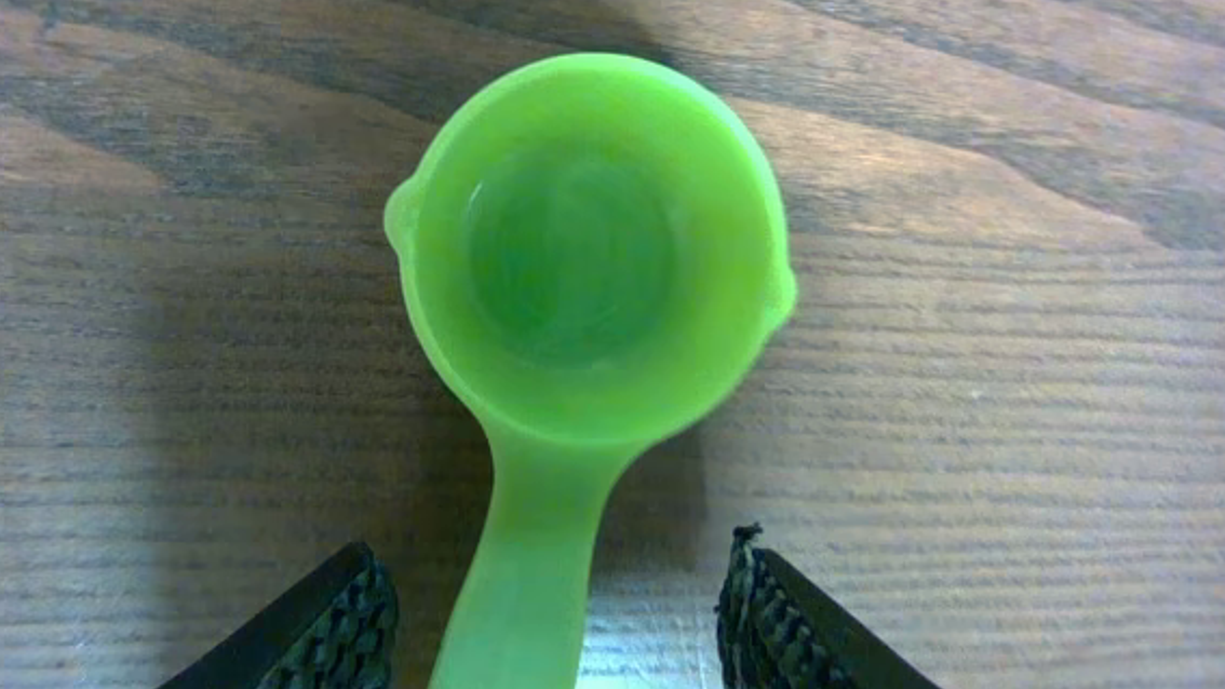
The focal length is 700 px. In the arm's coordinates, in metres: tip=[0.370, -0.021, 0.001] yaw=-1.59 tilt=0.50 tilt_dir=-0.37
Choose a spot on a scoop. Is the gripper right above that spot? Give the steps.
Scoop: at (588, 225)
Going straight down, the gripper lands at: (555, 592)
Gap right in the image ~ 0.005 m
Gap up in the image ~ 0.051 m
Image right, in the arm's axes = (cos(yaw), sin(yaw)) = (cos(-1.59), sin(-1.59)) = (-0.019, -1.000)
Image up, in the arm's axes = (-sin(yaw), cos(yaw)) = (1.000, -0.019)
Move = gap right * image right + gap up * image up = 0.005 * (-0.019, -1.000) + 0.051 * (1.000, -0.019) = (0.051, -0.006) m
Goal = tip + move = (0.370, -0.021) + (0.051, -0.006) = (0.421, -0.027) m
Distance to move = sqrt(0.051**2 + (-0.006)**2) = 0.051 m
Lined up (within 0.02 m)? 0.051 >= 0.02, so no
